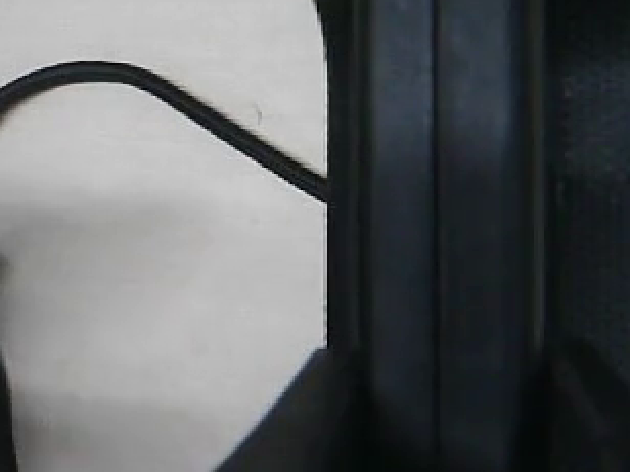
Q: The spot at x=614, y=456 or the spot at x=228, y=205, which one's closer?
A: the spot at x=614, y=456
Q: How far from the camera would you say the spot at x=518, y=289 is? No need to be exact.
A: 10 cm
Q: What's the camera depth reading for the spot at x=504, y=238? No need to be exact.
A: 10 cm
